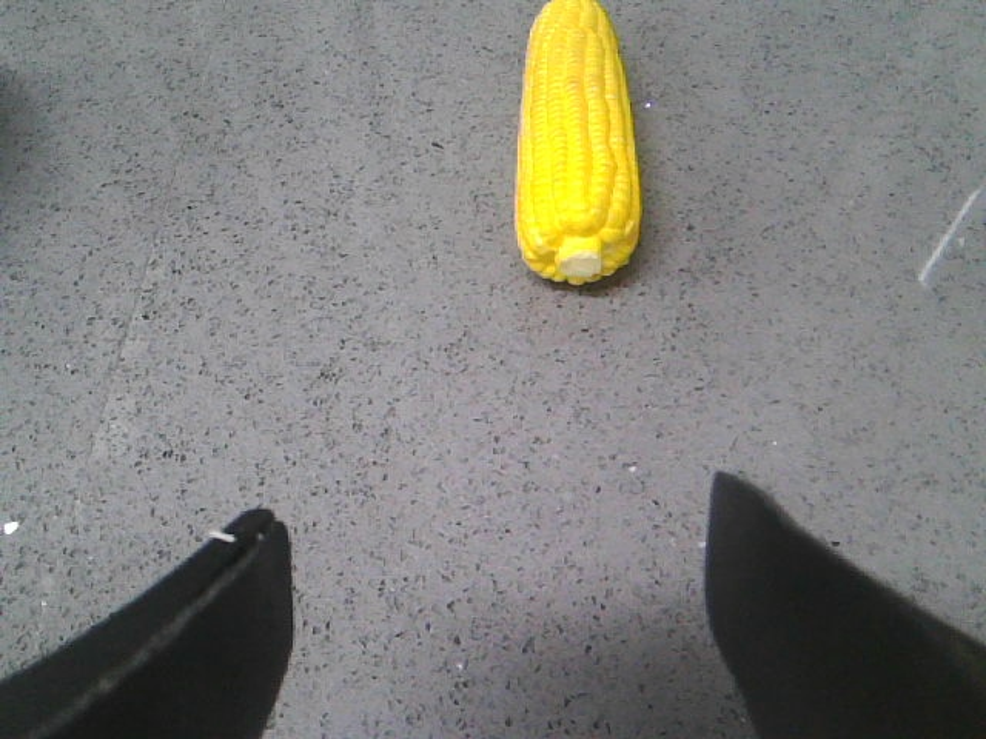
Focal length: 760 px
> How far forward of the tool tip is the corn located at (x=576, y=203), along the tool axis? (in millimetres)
189 mm
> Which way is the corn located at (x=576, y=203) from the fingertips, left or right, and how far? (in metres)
right: 0.029 m
